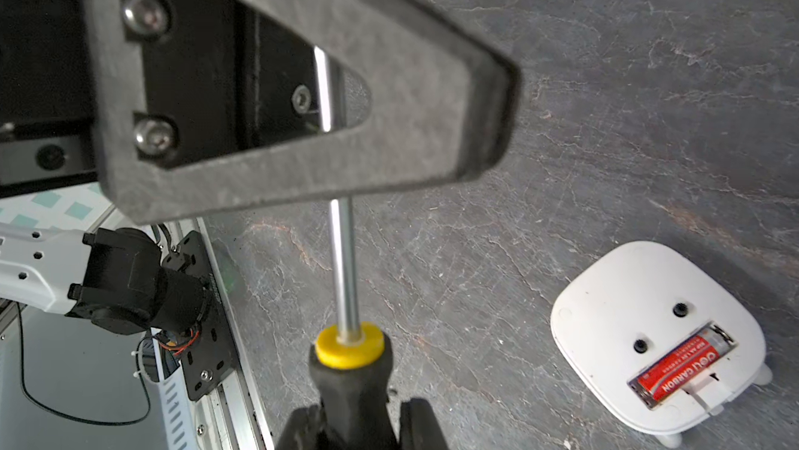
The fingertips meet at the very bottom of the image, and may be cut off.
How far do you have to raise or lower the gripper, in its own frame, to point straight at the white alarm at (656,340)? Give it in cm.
down by 8.0 centimeters

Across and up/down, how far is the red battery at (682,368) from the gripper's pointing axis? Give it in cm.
right by 18.0 centimeters and down by 8.7 centimeters

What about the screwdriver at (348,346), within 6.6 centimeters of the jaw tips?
yes

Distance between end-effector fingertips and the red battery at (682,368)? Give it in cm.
approximately 22.5 centimeters

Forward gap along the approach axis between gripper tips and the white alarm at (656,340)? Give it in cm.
approximately 11.5 centimeters

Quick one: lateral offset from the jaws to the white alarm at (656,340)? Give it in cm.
right by 17.1 centimeters

